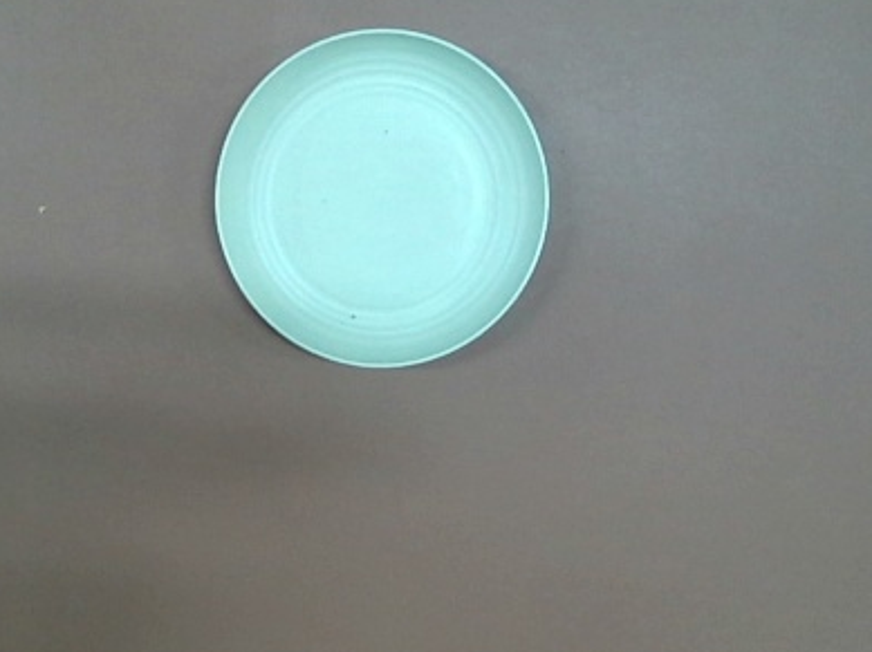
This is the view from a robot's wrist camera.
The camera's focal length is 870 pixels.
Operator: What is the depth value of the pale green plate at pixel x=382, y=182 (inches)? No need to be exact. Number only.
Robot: 24
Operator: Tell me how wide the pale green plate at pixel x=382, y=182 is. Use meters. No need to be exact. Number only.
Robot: 0.23
